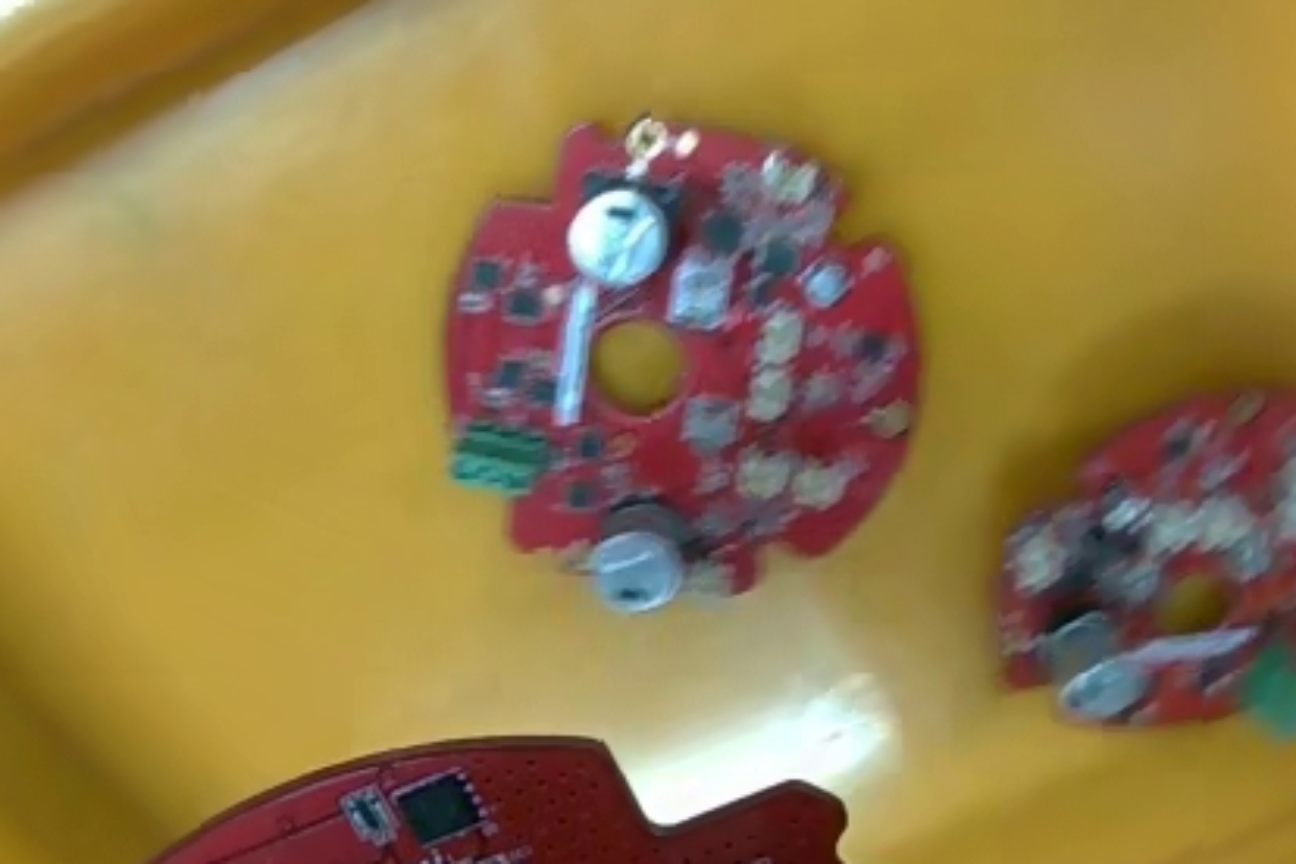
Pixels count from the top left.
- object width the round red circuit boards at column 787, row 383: 9 centimeters
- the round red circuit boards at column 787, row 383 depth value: 23 centimeters
